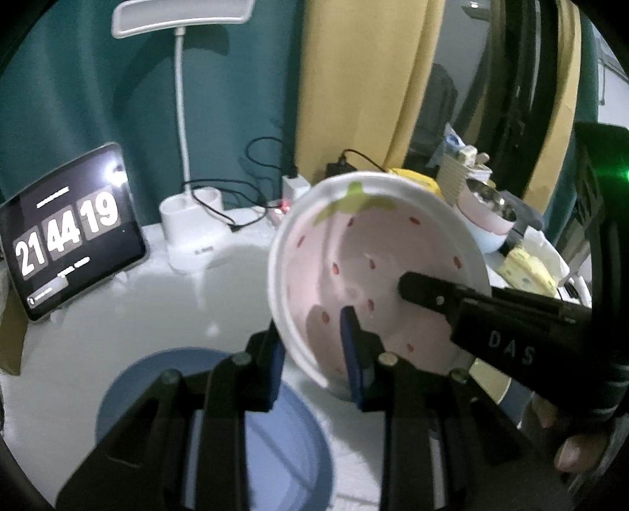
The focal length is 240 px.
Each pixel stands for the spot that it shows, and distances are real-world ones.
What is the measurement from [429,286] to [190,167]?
0.332 m

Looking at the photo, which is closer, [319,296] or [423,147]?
[319,296]

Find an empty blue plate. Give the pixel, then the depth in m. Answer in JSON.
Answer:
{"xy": [275, 440], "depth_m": 0.154}

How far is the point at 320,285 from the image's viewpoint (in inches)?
5.67

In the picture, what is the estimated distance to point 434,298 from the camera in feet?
0.392

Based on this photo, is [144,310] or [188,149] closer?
[144,310]

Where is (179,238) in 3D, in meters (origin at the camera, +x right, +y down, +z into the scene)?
(-0.186, -0.021, 0.301)

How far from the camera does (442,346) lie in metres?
0.114

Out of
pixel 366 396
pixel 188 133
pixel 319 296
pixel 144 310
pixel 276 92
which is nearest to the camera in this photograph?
pixel 366 396

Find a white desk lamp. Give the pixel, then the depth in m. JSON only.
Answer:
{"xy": [185, 157], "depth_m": 0.265}

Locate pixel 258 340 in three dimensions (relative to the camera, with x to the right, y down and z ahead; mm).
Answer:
(-22, 36, 93)

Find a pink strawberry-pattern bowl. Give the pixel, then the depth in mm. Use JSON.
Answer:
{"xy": [377, 267], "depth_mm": 159}

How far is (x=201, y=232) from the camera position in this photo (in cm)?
31.4

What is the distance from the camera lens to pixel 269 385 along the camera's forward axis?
7.2 centimetres

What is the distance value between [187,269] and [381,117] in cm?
38.4

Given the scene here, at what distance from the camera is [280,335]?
8.9 centimetres

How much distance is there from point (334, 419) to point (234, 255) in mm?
245

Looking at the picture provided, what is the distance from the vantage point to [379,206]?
14.7cm

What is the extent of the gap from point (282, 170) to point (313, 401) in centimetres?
35.8

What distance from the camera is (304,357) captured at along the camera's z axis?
88 mm
